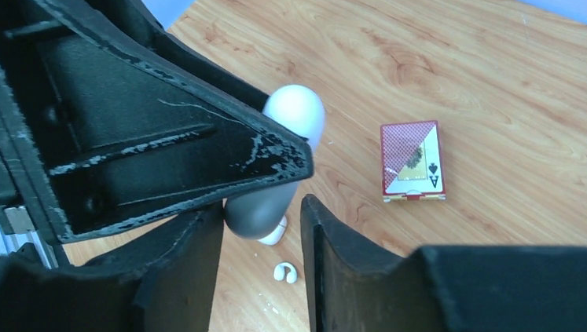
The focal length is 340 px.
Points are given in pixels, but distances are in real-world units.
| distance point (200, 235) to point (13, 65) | 0.068 m. |
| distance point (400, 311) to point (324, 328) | 0.047 m. |
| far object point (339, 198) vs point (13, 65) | Point (339, 198). |
